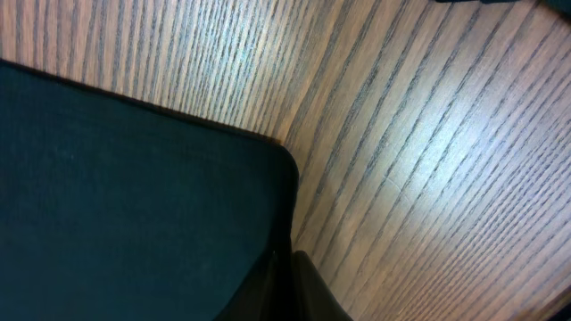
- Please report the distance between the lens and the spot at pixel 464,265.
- 16.8cm
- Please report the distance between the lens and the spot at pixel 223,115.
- 14.0cm
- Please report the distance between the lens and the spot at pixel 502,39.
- 11.8cm
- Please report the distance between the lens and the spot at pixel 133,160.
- 15.2cm
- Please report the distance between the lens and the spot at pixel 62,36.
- 13.0cm
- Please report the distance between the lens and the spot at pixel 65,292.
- 20.3cm
